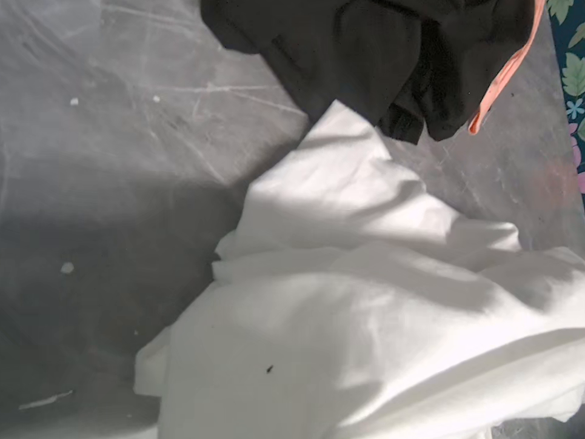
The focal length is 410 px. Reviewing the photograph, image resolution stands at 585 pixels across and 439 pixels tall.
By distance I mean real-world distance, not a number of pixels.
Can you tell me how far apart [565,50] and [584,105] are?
107mm

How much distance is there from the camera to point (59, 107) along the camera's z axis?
7.88 inches

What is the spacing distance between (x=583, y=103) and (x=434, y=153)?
520 mm

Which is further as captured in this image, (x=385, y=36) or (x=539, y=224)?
(x=539, y=224)

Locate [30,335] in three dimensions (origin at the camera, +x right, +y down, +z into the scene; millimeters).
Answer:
(-106, 45, 173)

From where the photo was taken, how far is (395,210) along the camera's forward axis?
268mm

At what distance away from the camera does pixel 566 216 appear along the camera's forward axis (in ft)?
1.899

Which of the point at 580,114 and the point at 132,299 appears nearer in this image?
the point at 132,299

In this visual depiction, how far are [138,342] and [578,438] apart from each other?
547 mm

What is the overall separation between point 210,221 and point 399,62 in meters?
0.167

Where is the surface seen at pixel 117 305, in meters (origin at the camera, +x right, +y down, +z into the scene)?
(-0.081, 0.038, 0.195)

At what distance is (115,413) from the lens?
0.184m

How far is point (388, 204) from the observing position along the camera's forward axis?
0.897 ft

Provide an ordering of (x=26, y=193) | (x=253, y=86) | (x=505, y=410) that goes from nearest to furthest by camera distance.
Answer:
(x=505, y=410) < (x=26, y=193) < (x=253, y=86)

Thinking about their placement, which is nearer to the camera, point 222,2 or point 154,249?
point 154,249

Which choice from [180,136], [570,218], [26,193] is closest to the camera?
[26,193]

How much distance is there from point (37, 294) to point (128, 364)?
0.154 feet

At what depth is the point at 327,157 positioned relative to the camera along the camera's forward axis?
261mm

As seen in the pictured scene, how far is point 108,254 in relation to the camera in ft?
0.648

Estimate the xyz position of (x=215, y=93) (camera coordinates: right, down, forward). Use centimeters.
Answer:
(-4.5, -6.9, 25.2)

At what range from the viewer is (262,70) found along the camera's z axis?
0.277 meters

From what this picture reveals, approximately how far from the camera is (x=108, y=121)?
212 millimetres

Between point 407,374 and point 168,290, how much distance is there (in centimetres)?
13.5
